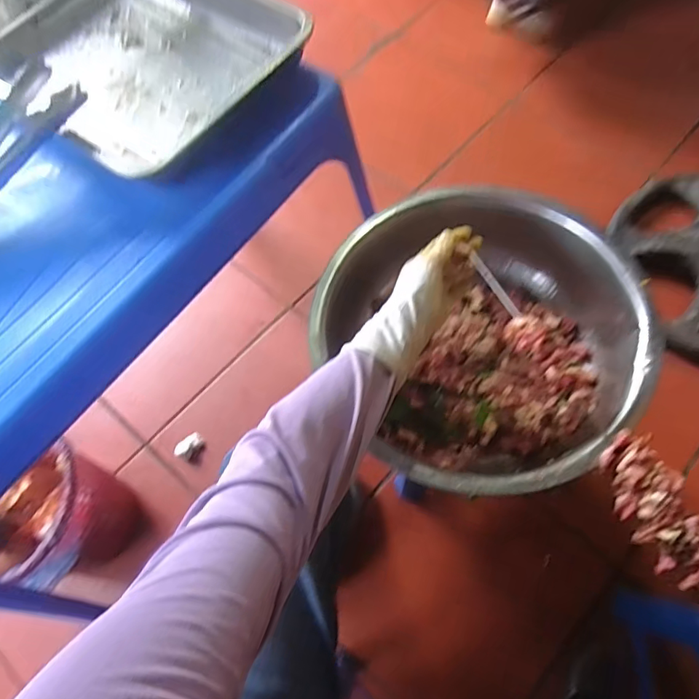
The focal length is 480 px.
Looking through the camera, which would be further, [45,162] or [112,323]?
[45,162]

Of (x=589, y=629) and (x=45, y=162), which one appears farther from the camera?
(x=589, y=629)

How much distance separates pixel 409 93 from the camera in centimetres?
142.4

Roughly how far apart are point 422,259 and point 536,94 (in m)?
1.053

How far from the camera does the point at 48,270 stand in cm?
53.3

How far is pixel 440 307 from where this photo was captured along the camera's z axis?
53.7cm

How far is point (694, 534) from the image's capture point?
0.436m

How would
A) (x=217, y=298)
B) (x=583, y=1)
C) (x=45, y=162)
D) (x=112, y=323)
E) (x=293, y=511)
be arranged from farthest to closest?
(x=583, y=1) > (x=217, y=298) > (x=45, y=162) > (x=112, y=323) > (x=293, y=511)

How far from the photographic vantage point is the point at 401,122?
4.649ft

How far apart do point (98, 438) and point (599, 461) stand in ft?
2.986

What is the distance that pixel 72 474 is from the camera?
69.9 centimetres

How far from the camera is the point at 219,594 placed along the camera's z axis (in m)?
0.232

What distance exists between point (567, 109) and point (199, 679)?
148.7 cm

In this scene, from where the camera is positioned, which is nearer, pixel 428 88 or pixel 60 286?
pixel 60 286

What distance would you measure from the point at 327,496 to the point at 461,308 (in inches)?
15.79

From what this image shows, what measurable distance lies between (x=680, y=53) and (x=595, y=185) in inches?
19.75

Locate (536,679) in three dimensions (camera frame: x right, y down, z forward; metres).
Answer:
(0.303, 0.535, 0.698)

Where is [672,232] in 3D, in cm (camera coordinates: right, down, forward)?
(67.7, -23.9, 97.6)

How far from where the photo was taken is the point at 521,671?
70.9 centimetres

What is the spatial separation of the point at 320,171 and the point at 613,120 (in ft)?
2.659

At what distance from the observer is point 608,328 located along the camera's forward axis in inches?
24.09

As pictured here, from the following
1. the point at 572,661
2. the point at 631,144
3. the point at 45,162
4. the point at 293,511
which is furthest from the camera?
the point at 631,144

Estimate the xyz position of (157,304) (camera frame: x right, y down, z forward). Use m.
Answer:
(-0.202, -0.044, 0.529)
